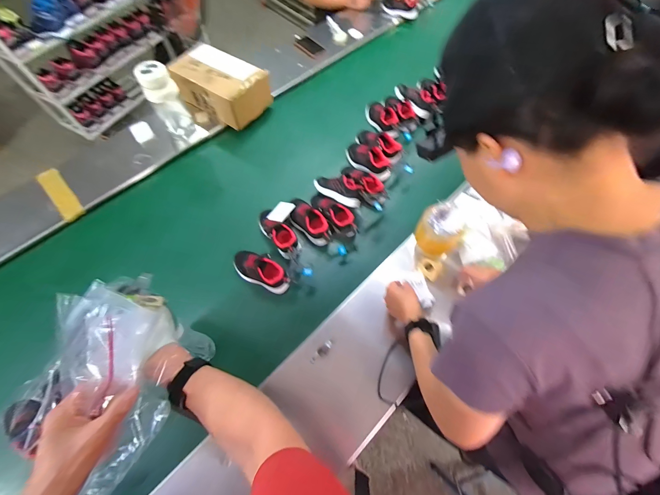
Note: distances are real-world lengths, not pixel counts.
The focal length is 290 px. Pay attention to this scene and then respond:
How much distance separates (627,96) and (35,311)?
125.6cm

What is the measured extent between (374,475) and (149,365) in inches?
43.05

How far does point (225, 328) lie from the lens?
73.8 cm

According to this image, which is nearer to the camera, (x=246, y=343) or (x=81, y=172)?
(x=246, y=343)

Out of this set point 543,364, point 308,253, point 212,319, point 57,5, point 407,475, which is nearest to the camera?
point 543,364

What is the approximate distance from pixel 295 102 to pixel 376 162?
0.534m

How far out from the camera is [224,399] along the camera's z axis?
0.360 metres

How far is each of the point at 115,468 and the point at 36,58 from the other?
5.844 feet

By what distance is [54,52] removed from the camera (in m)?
1.382

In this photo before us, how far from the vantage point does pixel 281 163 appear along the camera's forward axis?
3.540ft

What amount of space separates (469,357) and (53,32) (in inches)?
82.88

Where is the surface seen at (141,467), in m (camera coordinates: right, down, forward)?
(-0.396, 0.461, 0.601)

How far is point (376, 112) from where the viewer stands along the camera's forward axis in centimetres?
99.2

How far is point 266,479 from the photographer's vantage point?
0.281 m

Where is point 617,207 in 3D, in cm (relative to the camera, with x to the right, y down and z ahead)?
(27.5, -3.9, 27.4)

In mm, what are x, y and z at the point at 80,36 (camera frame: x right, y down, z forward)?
(-1294, -1093, 1483)

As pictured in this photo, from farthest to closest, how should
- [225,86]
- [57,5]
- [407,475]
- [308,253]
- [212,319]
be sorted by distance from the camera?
[57,5] > [407,475] > [225,86] > [308,253] > [212,319]

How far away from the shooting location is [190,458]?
1.926ft

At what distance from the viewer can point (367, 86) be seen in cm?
141.6

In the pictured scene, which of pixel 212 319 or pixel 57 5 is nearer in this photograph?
pixel 212 319

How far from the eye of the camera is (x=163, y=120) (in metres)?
0.942

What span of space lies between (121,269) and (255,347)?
0.471m
